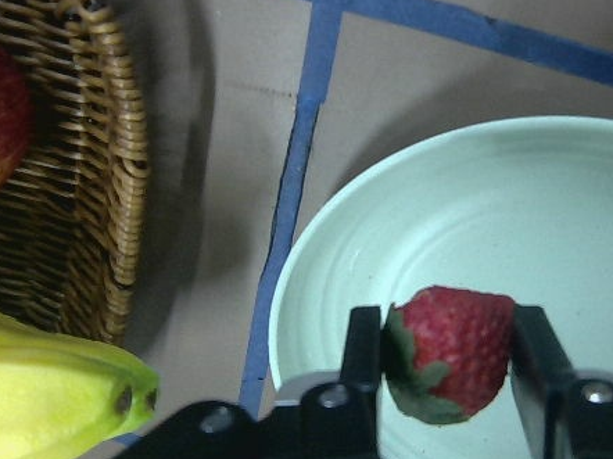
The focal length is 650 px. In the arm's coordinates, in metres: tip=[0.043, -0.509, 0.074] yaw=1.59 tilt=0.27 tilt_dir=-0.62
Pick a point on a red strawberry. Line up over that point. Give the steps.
Red strawberry: at (448, 337)
Where the gripper would land: (448, 344)
Gap right in the picture ≈ 0.002 m
Gap up in the picture ≈ 0.013 m
Picture right, in the arm's axes = (cos(yaw), sin(yaw)) = (cos(1.59), sin(1.59)) = (-0.019, 1.000)
Picture up, in the arm's axes = (-sin(yaw), cos(yaw)) = (-1.000, -0.019)
Move = gap right × picture right + gap up × picture up = 0.002 × (-0.019, 1.000) + 0.013 × (-1.000, -0.019) = (-0.013, 0.002) m
Target = tip + move = (0.043, -0.509) + (-0.013, 0.002) = (0.030, -0.507) m
Distance to move = √((-0.013)² + 0.002²) = 0.013 m
Lined up before moving (within 0.02 m)? 0.013 < 0.02, so yes
